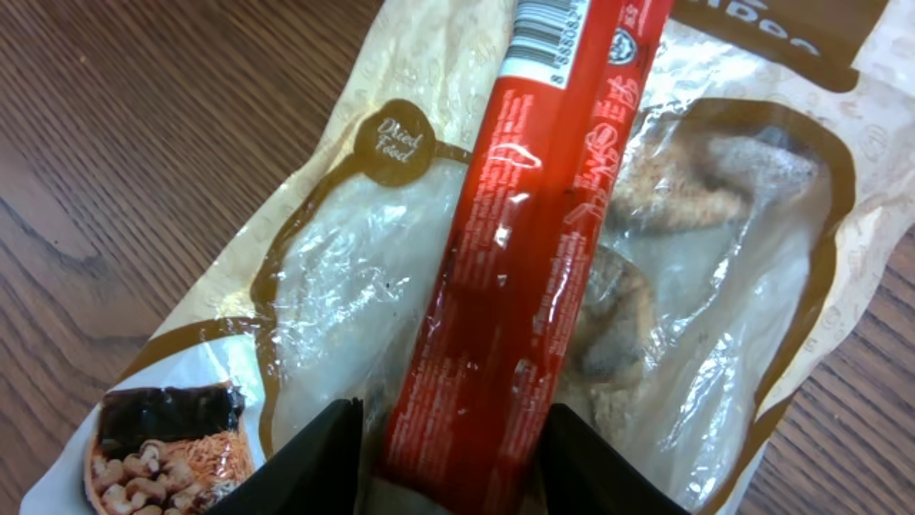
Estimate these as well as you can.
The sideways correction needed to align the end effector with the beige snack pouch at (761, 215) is 6.5 centimeters to the right.
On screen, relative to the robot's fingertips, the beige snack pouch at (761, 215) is higher.
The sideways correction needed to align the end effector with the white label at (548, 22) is 2.0 centimeters to the right.
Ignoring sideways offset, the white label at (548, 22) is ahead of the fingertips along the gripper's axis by 4.1 centimeters.
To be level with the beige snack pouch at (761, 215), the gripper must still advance 2.1 centimeters.
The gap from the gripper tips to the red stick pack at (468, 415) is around 1.1 centimeters.
